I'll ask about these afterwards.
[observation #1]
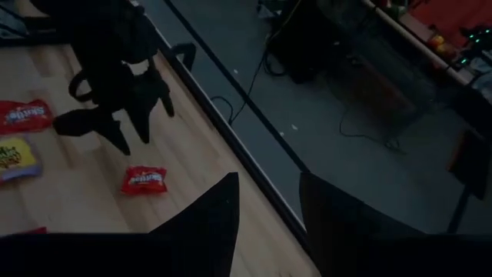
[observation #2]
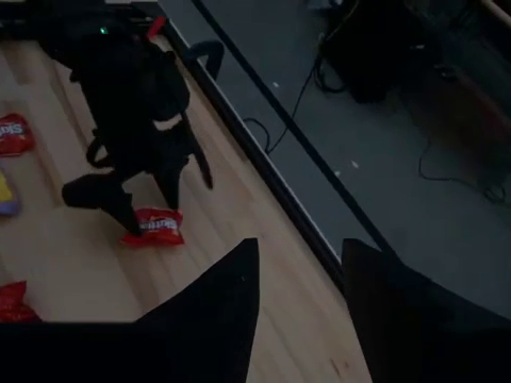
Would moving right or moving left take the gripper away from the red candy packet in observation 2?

Right

